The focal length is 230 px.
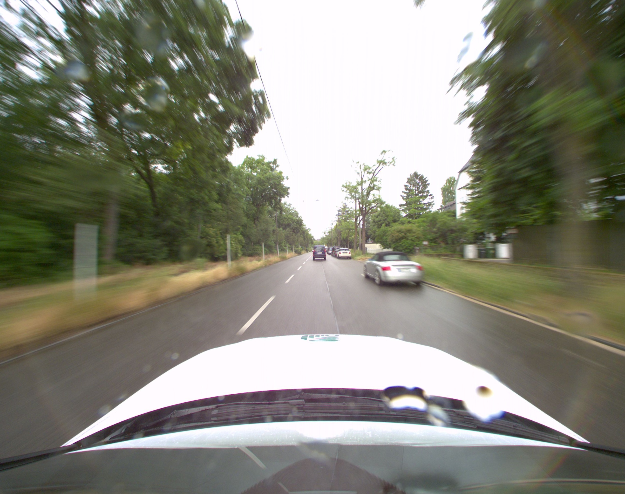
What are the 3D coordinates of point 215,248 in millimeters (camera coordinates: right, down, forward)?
(-11068, 263, 25492)

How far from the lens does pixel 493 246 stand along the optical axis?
21.5m

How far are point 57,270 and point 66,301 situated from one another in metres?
9.93

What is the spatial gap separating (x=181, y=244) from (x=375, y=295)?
1904 cm

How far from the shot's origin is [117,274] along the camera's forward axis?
13.0 m

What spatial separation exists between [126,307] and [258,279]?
611 centimetres

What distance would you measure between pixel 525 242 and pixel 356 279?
7401mm

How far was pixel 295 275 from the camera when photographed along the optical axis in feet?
41.6

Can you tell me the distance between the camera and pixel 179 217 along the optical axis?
20308 mm

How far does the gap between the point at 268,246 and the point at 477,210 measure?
48394 millimetres

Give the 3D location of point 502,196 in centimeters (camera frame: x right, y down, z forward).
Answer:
(784, -203, 986)

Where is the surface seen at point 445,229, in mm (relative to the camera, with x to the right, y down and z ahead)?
(13853, -1695, 25096)

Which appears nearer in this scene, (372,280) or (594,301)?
(594,301)

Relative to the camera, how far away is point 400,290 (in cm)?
862

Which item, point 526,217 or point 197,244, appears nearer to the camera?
point 526,217

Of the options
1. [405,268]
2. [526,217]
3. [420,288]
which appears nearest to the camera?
[420,288]

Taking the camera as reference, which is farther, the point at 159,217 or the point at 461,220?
the point at 159,217

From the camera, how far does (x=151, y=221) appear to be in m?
21.5

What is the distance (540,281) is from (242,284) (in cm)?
1010

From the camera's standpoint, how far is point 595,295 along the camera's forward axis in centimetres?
427

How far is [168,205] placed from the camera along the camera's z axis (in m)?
23.2

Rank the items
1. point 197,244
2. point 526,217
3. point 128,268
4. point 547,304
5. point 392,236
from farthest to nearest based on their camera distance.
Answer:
point 392,236
point 197,244
point 128,268
point 526,217
point 547,304

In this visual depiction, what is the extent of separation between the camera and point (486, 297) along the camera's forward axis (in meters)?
6.35
